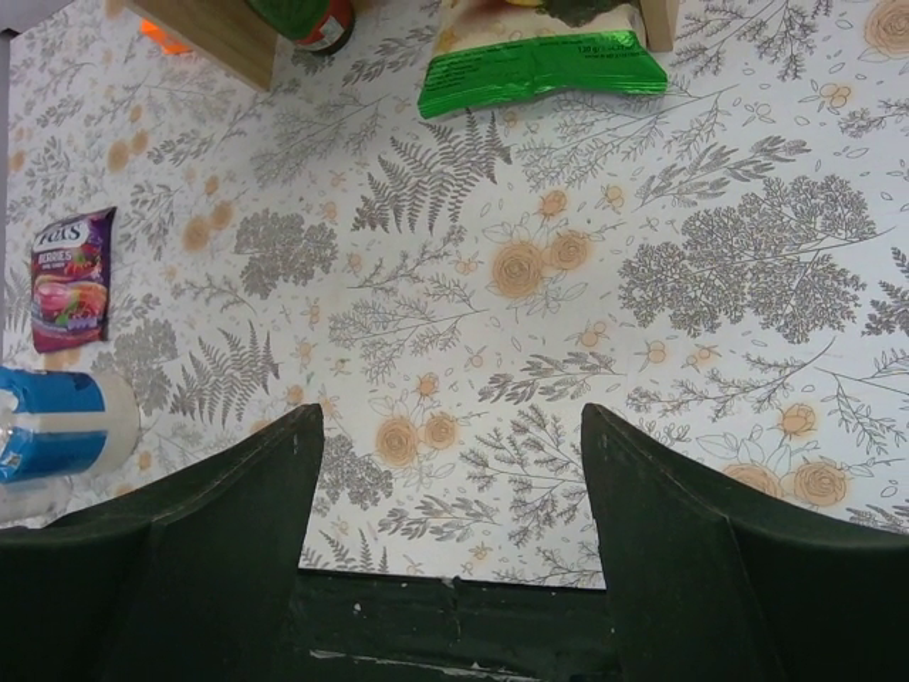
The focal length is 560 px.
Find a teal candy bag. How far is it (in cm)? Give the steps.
Pixel: (503, 53)
Edge pixels: (431, 59), (645, 36)
Size in pixels = √((645 − 431)² + (59 − 36)²) = 215 px
Physical size ≈ 14.8 cm
Depth = focal length × physical size ÷ size in pixels = 560 × 14.8 ÷ 215 = 38.5 cm
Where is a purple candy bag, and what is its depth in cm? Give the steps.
Pixel: (71, 252)
Edge pixels: (65, 349), (74, 217)
Size in pixels = √((74 − 65)² + (349 − 217)²) = 132 px
Physical size ≈ 15.6 cm
Depth = focal length × physical size ÷ size in pixels = 560 × 15.6 ÷ 132 = 66.2 cm
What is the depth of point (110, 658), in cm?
6.3
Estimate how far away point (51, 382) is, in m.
0.548
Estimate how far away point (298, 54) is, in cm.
54.4
